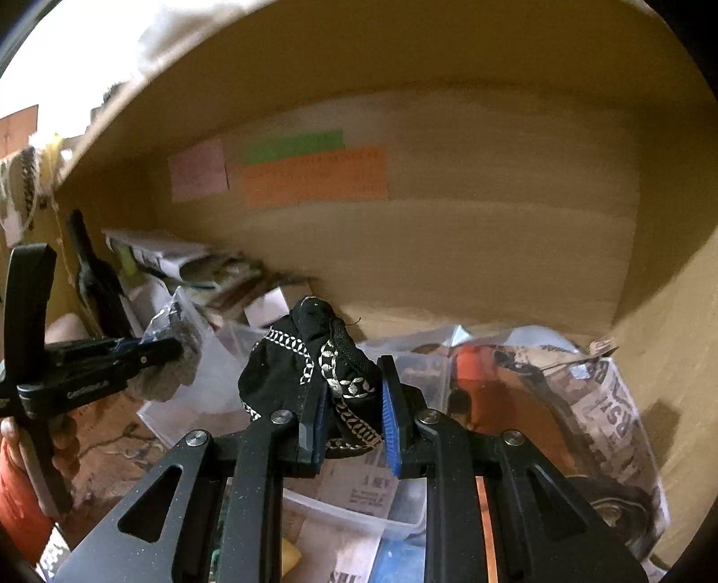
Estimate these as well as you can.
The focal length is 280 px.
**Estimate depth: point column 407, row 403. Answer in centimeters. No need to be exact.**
9 centimeters

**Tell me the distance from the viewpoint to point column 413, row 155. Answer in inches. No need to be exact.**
10 inches

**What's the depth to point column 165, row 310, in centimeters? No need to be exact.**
19 centimeters

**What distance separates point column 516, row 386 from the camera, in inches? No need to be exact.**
11 inches

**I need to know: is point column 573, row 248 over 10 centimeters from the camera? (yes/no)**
yes

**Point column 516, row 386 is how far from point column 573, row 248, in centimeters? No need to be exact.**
18 centimeters

